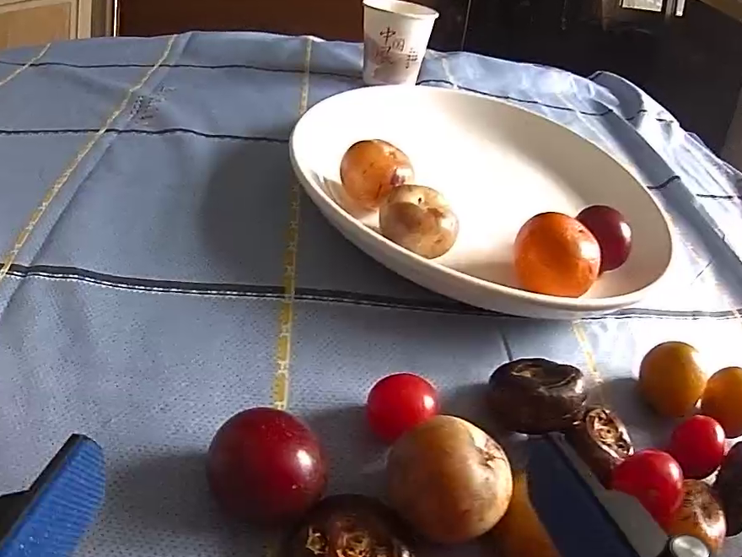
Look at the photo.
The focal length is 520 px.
Is the dark red plum more than 2 in in width?

nope

the brown chestnut-like fruit near column 352, row 551 or the checked cloth nearer to camera

brown chestnut-like fruit

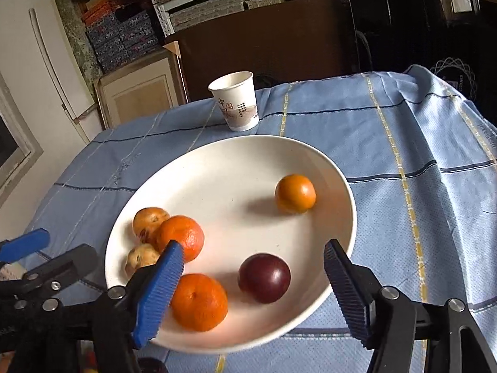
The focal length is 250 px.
Is the small yellow-orange fruit more than 2 in in width?

nope

the dark red plum or the white paper cup nearer to camera

dark red plum

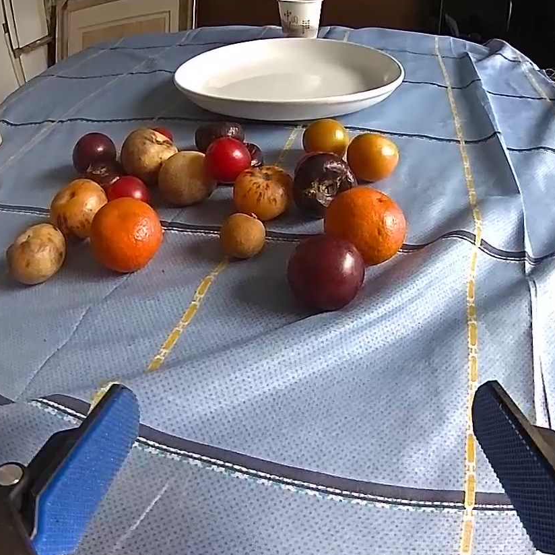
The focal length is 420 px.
Is the dark plum more than 2 in in width?

nope

the dark plum or the white plate nearer to camera

dark plum

